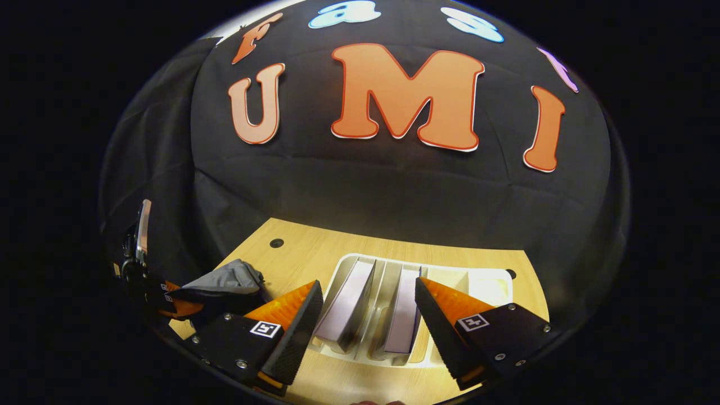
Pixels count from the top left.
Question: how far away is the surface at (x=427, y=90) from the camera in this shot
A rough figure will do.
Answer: Roughly 29cm.

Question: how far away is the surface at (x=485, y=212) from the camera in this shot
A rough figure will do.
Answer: Roughly 44cm.

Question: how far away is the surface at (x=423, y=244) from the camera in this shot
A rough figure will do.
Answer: Roughly 59cm.

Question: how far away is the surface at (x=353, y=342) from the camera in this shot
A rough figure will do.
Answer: Roughly 28cm.

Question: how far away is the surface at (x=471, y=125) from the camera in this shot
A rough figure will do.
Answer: Roughly 31cm.

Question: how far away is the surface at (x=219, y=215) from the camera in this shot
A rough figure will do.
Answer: Roughly 66cm.

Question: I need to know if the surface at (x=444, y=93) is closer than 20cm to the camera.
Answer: No.

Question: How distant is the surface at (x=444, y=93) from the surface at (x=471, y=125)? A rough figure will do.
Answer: Roughly 10cm.

